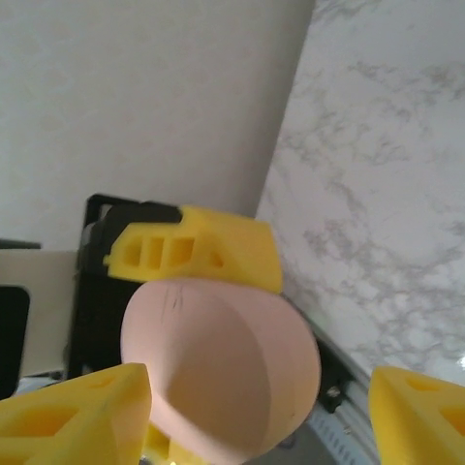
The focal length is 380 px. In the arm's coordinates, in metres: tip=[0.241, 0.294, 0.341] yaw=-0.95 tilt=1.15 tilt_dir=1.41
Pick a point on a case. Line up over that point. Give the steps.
Case: at (224, 368)
Where the gripper would land: (259, 380)
Offset right in the image ≈ 0.001 m
Offset up in the image ≈ 0.003 m
Image right, in the arm's axes = (cos(yaw), sin(yaw)) = (cos(-0.95), sin(-0.95)) = (0.582, -0.813)
Image up, in the arm's axes = (-sin(yaw), cos(yaw)) = (0.813, 0.582)
Move = offset right × image right + offset up × image up = 0.001 × (0.582, -0.813) + 0.003 × (0.813, 0.582) = (0.003, 0.001) m
Goal = tip + move = (0.241, 0.294) + (0.003, 0.001) = (0.244, 0.295) m
Distance to move = √(0.003² + 0.001²) = 0.003 m
Lined up before the move (within 0.02 m)? 0.003 < 0.02, so yes
